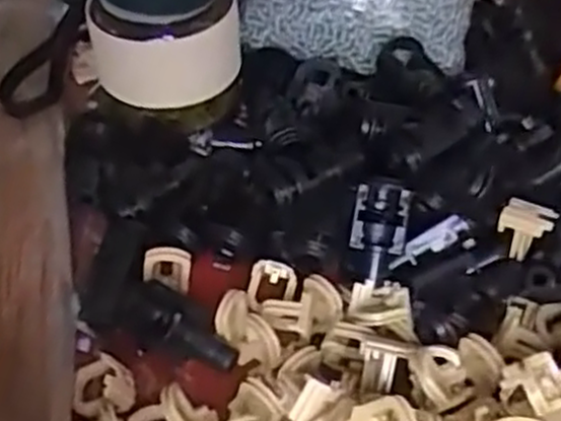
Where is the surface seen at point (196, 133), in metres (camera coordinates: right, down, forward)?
(-0.047, -0.043, 0.443)

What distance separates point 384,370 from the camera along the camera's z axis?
0.33m

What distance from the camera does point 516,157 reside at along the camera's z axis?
1.250 ft

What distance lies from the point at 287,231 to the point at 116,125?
0.436 feet

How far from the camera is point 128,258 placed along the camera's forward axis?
0.37 meters

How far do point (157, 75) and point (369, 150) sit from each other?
115mm

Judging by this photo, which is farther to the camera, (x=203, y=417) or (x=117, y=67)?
(x=117, y=67)

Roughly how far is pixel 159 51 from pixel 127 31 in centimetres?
2.0

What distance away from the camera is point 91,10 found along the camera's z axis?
16.28 inches

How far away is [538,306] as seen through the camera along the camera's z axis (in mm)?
357

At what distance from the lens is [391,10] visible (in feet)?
1.46

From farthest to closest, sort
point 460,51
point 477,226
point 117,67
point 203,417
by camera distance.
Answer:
point 460,51, point 117,67, point 477,226, point 203,417

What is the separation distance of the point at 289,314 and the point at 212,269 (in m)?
0.05

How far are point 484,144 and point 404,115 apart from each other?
0.134 feet

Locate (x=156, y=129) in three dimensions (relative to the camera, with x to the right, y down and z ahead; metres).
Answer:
(-0.067, -0.044, 0.432)

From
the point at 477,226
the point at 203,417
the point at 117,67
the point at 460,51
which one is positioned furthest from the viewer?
the point at 460,51

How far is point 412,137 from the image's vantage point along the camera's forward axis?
1.226 feet

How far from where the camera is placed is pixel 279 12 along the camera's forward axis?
1.499ft

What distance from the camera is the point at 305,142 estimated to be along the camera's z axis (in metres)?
0.37

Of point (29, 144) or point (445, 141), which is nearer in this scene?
point (445, 141)

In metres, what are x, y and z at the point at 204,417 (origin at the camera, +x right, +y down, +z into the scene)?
(-0.032, 0.086, 0.332)

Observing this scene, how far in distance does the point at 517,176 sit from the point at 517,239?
37mm
